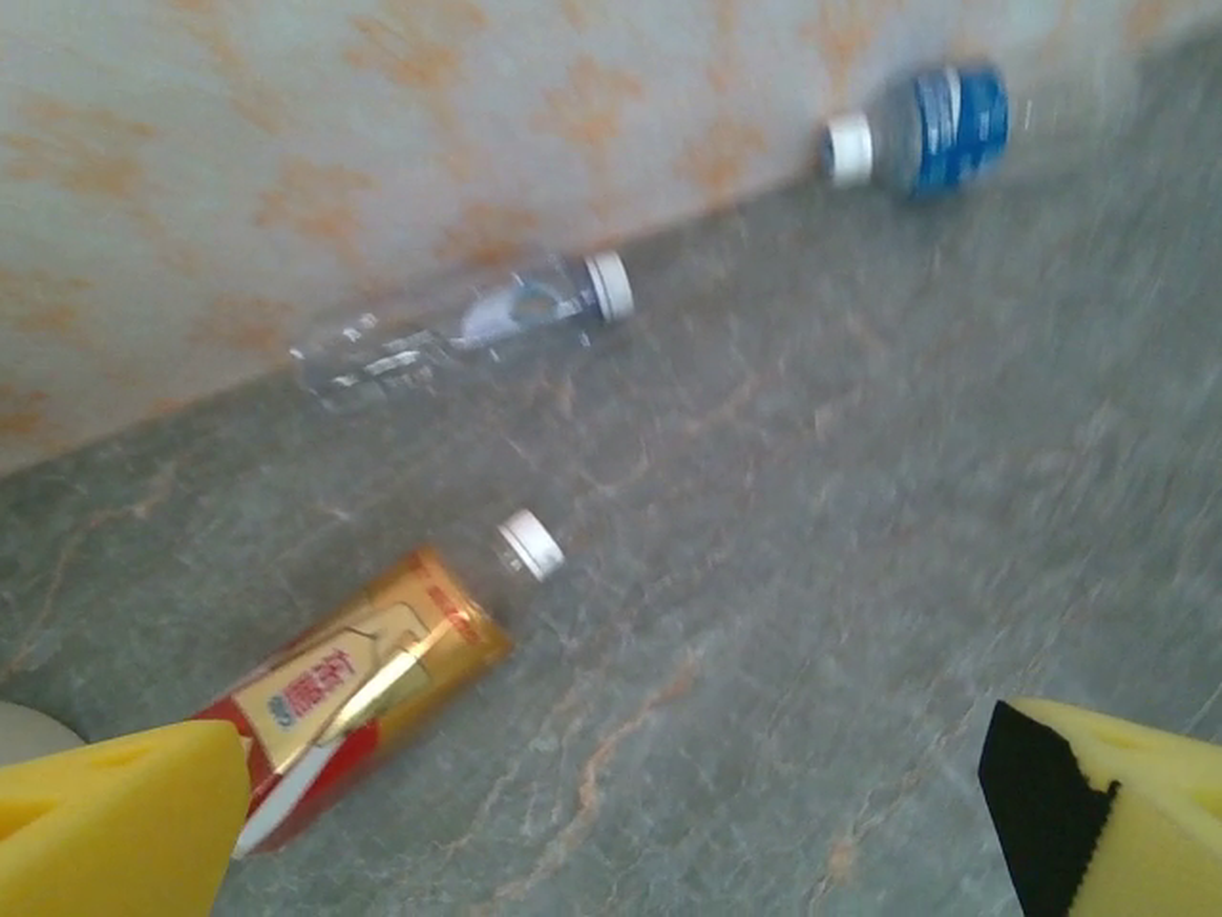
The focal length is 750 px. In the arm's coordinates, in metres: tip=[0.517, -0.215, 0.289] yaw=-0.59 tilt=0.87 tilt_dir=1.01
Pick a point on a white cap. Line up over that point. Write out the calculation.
White cap: at (608, 276)
Spot straight below the gripper: (644, 780)
Offset right in the image ~ -0.011 m
Offset up in the image ~ 0.244 m
Image right, in the arm's axes = (cos(yaw), sin(yaw)) = (cos(-0.59), sin(-0.59)) = (0.831, -0.556)
Image up, in the arm's axes = (-sin(yaw), cos(yaw)) = (0.556, 0.831)
Move = offset right * image right + offset up * image up = -0.011 * (0.831, -0.556) + 0.244 * (0.556, 0.831) = (0.127, 0.209) m
Goal = tip + move = (0.517, -0.215) + (0.127, 0.209) = (0.644, -0.006) m
Length of the move = sqrt(0.127**2 + 0.209**2) = 0.245 m
Already lined up (within 0.02 m)? 0.245 >= 0.02, so no
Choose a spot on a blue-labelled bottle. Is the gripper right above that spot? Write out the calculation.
Blue-labelled bottle: at (948, 125)
Spot straight below the gripper: (644, 780)
Offset right in the image ~ 0.173 m
Offset up in the image ~ 0.317 m
Image right, in the arm's axes = (cos(yaw), sin(yaw)) = (cos(-0.59), sin(-0.59)) = (0.831, -0.556)
Image up, in the arm's axes = (-sin(yaw), cos(yaw)) = (0.556, 0.831)
Move = offset right * image right + offset up * image up = 0.173 * (0.831, -0.556) + 0.317 * (0.556, 0.831) = (0.320, 0.167) m
Goal = tip + move = (0.517, -0.215) + (0.320, 0.167) = (0.837, -0.048) m
Length of the move = sqrt(0.320**2 + 0.167**2) = 0.361 m
Lined up (within 0.02 m)? 0.361 >= 0.02, so no
